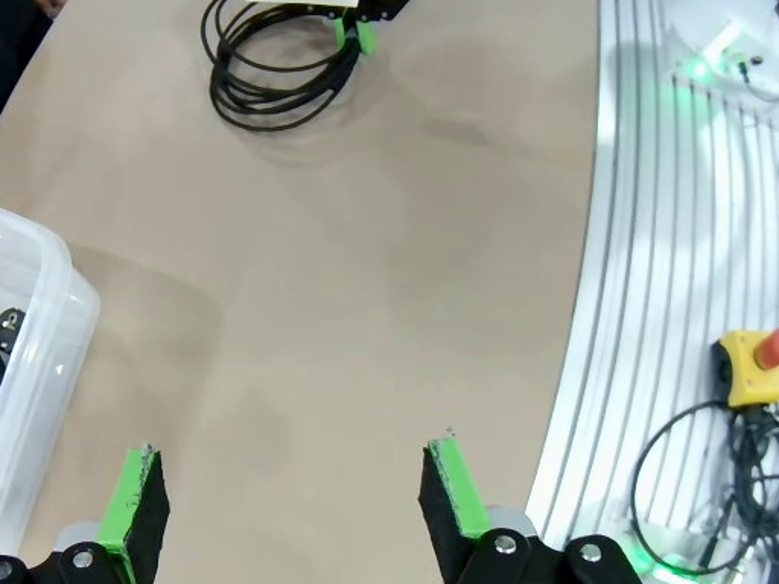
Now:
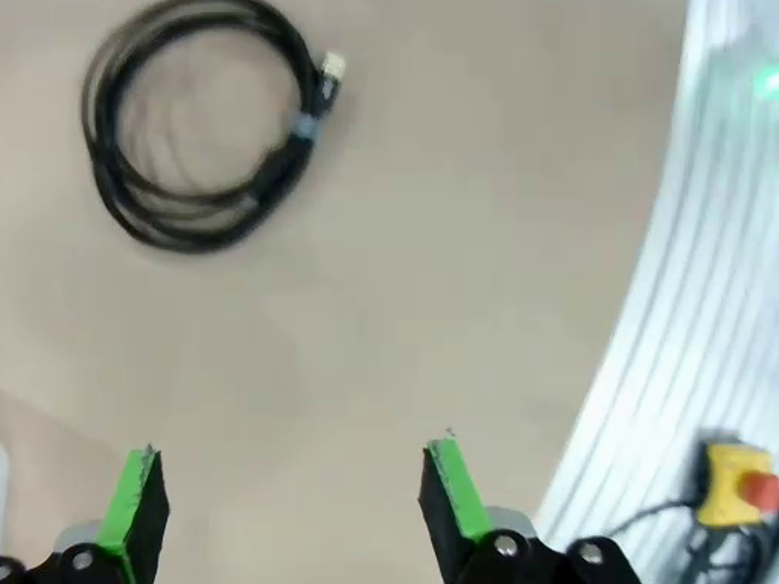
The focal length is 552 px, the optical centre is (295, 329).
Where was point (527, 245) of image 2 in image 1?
[507, 118]
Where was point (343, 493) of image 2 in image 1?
[399, 301]
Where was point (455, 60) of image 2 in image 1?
[441, 23]
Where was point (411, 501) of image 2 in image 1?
[458, 304]
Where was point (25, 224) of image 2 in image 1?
[144, 129]
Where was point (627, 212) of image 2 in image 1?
[574, 98]
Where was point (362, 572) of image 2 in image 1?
[425, 381]
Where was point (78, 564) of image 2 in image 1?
on the gripper
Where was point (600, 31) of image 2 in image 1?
[533, 4]
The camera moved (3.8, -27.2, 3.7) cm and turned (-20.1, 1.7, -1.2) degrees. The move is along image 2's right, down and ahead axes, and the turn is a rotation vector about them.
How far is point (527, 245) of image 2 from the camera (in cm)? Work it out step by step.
Same point in image 1: (507, 118)
Lens distortion: too large to triangulate
Estimated depth ≈ 31.7 cm
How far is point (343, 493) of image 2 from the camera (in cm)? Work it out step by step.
Same point in image 1: (399, 301)
Lens distortion: small
With the camera's turn undone = (399, 301) rotated by (20.1, -1.7, 1.2) degrees = (393, 98)
Shift in y = 98 - 493 = -395 px
Pixels from centre = 98 - 329 = -231 px
Depth = (focal length × move down - pixels from centre × move ahead) / shift = (552 × (-27.2) - (-231) × 3.7) / (-395) = (-15014.4 - (-854.7)) / (-395) = -14159.7 / (-395) = 35.8 cm
